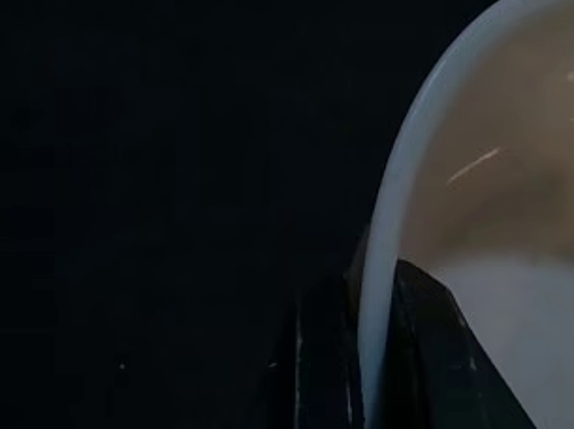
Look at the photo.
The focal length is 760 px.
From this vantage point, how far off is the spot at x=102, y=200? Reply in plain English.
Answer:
Seen from the camera, the spot at x=102, y=200 lies at a depth of 77.7 cm.
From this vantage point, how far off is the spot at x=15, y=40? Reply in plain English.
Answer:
Seen from the camera, the spot at x=15, y=40 lies at a depth of 81.4 cm.
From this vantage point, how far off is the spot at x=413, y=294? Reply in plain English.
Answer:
Seen from the camera, the spot at x=413, y=294 lies at a depth of 8.8 cm.
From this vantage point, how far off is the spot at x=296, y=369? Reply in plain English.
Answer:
Seen from the camera, the spot at x=296, y=369 lies at a depth of 8.0 cm.
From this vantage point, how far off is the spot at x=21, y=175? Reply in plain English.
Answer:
Seen from the camera, the spot at x=21, y=175 lies at a depth of 75.5 cm.
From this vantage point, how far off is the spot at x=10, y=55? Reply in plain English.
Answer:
Seen from the camera, the spot at x=10, y=55 lies at a depth of 80.5 cm.
